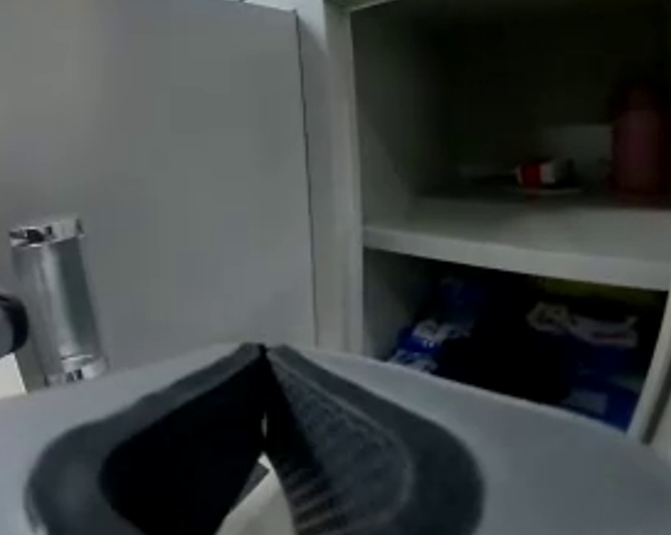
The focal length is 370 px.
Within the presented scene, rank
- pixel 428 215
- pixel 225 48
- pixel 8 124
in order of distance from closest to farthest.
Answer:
pixel 8 124, pixel 225 48, pixel 428 215

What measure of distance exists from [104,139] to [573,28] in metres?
0.611

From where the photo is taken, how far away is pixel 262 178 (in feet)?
0.967

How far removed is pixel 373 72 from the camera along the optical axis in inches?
14.49

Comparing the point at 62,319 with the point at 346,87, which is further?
the point at 346,87

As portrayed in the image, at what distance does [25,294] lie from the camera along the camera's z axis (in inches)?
6.95

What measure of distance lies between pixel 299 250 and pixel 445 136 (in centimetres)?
35.4

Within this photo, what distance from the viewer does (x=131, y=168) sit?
0.684 feet

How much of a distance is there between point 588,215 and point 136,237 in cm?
41.5

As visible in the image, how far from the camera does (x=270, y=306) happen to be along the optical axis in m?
0.335

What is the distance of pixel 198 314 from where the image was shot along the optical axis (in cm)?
27.9

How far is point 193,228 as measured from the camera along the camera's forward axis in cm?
25.7

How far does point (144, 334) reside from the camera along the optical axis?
0.246 metres

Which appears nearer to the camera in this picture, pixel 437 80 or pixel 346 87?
pixel 346 87

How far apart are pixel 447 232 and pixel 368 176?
103 mm

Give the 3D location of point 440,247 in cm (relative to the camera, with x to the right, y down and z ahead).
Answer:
(9.2, -1.5, 33.5)

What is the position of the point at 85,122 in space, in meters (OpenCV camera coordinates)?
(-0.147, -0.081, 0.176)
